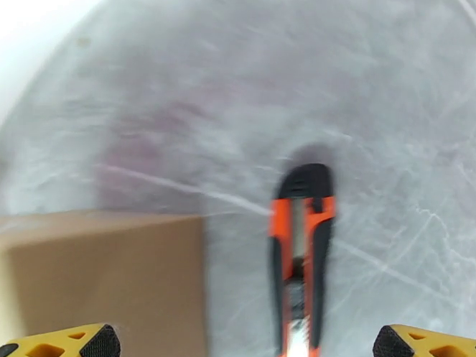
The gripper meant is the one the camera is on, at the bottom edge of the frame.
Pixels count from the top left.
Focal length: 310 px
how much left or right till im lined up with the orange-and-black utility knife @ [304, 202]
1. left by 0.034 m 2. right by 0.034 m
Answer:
2
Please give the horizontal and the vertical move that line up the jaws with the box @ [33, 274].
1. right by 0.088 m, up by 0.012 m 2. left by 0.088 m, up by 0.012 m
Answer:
2
